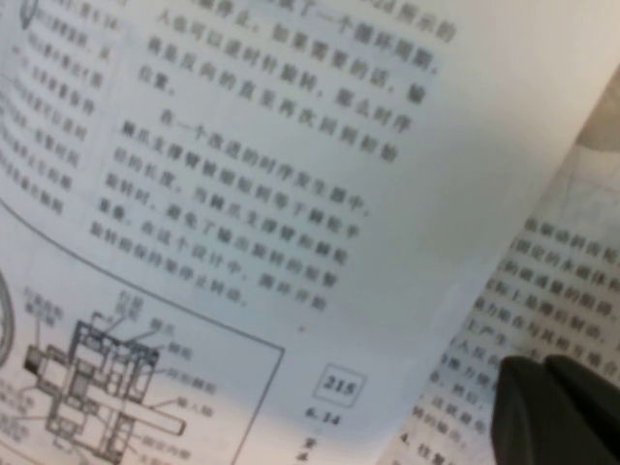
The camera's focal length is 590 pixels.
### Using depth, how far is the spot at pixel (351, 365) from the spot at pixel (239, 120)? Answer in inches. Digits only.
2.2

### From where this photo was taken, how far away is the spot at pixel (423, 226)? Answer in inches. Digits only.
4.6

### If I'm looking through this camera, how far away is the spot at pixel (188, 208)? Answer in inches. Digits only.
4.7

### Depth to the spot at pixel (603, 358), please. Answer in inches. Digits only.
4.7

